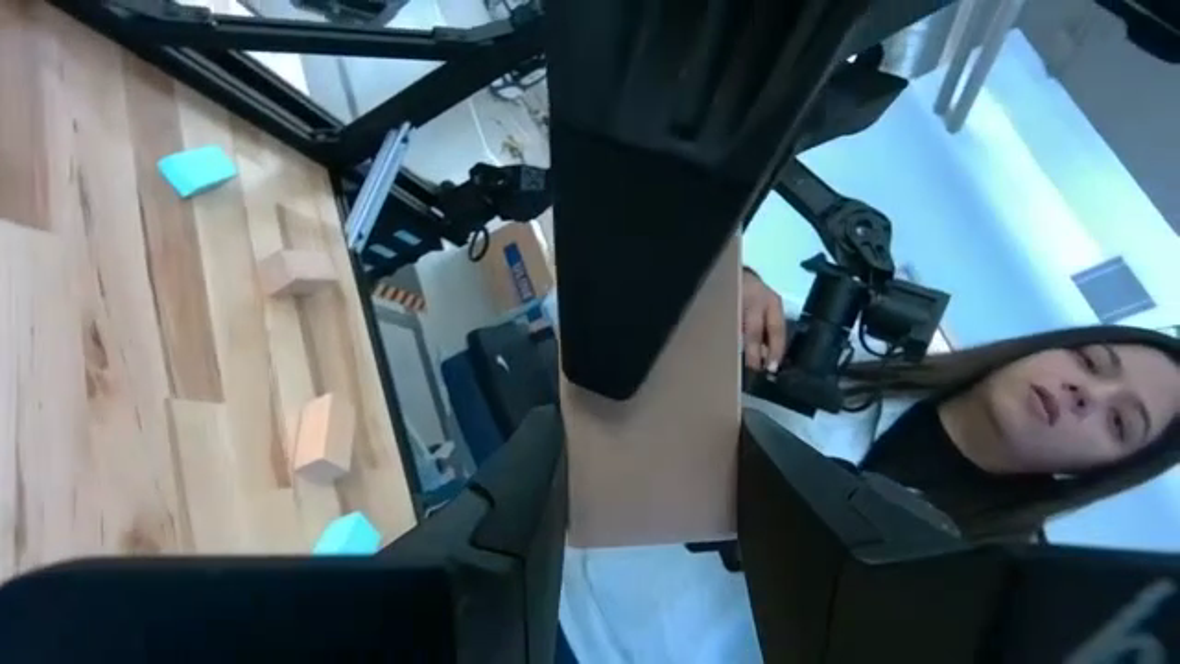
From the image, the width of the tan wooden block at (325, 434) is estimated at 42 mm.
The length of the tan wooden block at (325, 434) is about 70 mm.
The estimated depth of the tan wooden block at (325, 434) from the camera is 455 mm.
